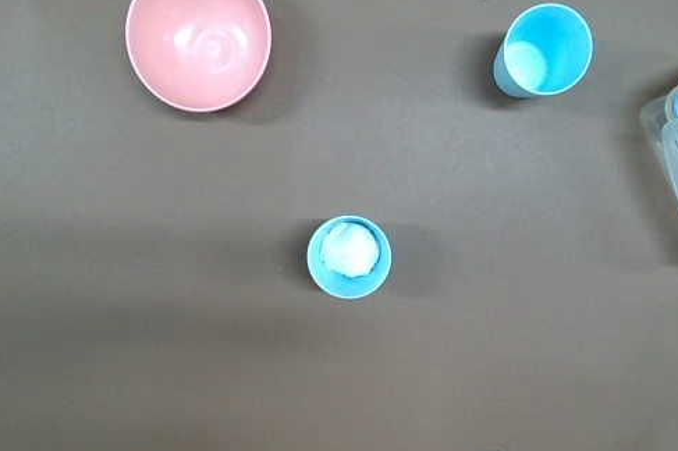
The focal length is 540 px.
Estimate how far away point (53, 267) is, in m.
0.573
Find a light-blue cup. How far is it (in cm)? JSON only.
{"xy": [542, 60], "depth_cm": 52.8}
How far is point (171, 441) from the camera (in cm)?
60.3
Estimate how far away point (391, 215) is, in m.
0.562
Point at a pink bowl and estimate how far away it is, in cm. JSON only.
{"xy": [199, 29], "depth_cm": 52.6}
